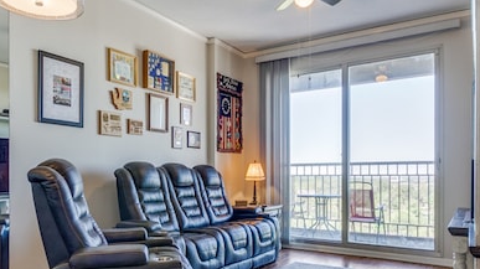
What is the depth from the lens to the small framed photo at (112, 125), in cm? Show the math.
Edges: (110, 111), (110, 136)
Physical size across the view ≈ 24.9 cm
Size in the image = 136 − 111 = 25 px
Focal length ≈ 390 px
Distance = focal length × physical size / size in the image = 390 × 24.9 / 25 = 388.4 cm
